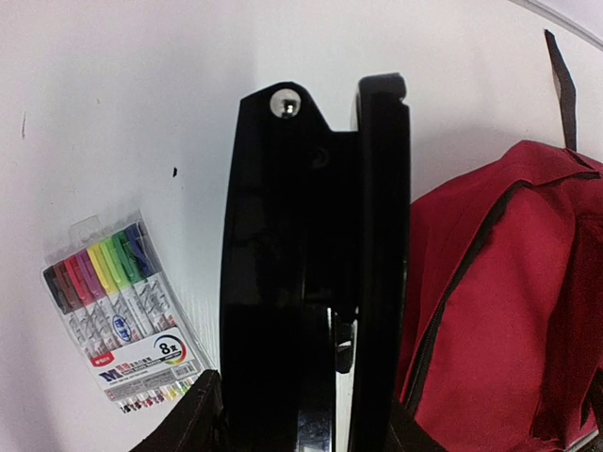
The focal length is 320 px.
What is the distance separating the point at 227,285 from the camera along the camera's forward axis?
79mm

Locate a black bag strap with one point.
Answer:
[561,75]

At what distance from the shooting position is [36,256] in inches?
8.48

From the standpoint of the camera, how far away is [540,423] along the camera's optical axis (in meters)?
0.20

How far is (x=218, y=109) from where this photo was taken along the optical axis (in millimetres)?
239

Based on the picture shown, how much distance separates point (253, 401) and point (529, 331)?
0.746 feet

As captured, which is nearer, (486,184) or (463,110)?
(486,184)

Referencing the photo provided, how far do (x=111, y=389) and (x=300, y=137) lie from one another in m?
0.27

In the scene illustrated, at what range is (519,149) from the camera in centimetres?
20.1

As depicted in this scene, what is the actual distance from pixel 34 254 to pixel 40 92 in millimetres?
147

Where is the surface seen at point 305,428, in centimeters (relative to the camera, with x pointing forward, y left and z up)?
(8.0, -0.4, -6.1)

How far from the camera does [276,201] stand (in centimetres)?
7.7

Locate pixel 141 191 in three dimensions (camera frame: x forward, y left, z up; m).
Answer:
(0.230, 0.118, 0.022)

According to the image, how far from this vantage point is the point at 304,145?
0.08m

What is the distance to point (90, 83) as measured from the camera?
0.729ft

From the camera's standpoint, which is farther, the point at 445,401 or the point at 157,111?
the point at 157,111

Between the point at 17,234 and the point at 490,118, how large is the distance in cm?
46.7
